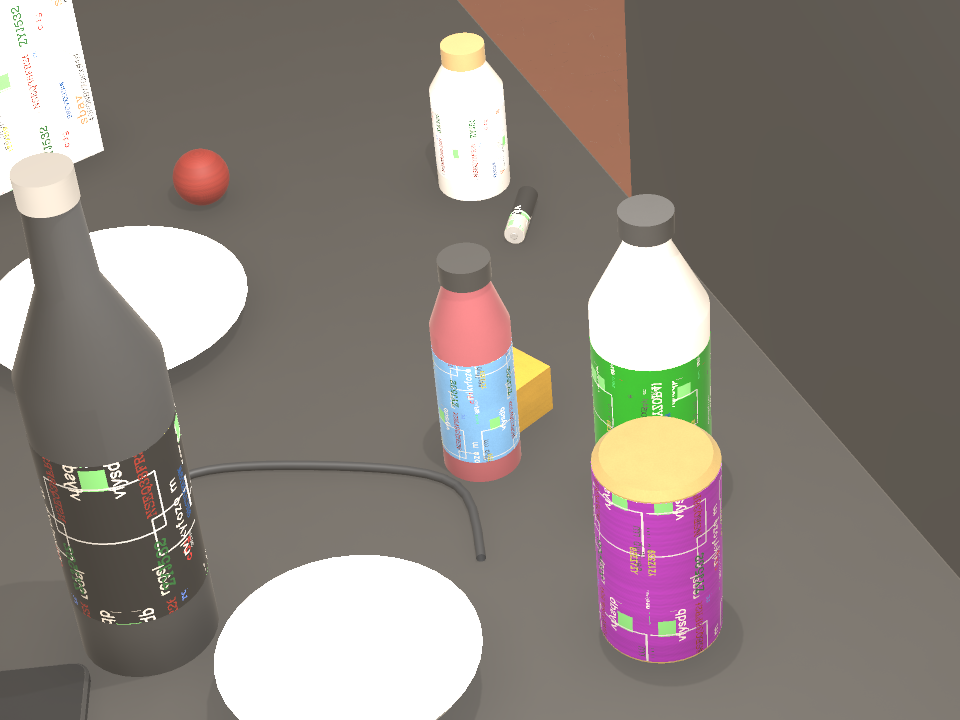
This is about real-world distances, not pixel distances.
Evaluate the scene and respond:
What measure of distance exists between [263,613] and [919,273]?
75.3cm

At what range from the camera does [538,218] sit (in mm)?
1471

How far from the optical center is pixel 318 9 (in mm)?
1729

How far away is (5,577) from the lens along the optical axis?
122.6 cm

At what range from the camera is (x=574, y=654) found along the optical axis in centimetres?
114.5

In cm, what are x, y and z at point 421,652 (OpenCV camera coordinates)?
(-3.1, 15.7, 114.8)

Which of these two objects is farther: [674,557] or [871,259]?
[871,259]

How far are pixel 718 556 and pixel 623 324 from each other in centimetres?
13.1

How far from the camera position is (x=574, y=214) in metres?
1.472

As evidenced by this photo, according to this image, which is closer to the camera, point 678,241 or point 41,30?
point 41,30

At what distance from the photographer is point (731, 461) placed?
49.54 inches

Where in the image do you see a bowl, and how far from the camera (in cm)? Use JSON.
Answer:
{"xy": [349, 644], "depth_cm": 115.8}

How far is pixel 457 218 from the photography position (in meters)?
1.479

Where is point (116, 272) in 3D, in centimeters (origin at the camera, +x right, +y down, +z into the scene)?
(-24.6, -5.9, 144.8)

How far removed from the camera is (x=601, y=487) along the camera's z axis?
1.075 m

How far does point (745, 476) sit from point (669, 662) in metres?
0.159

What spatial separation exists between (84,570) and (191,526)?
0.060m

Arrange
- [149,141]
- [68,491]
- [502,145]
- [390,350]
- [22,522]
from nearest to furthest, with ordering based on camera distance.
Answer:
[68,491] < [22,522] < [390,350] < [502,145] < [149,141]
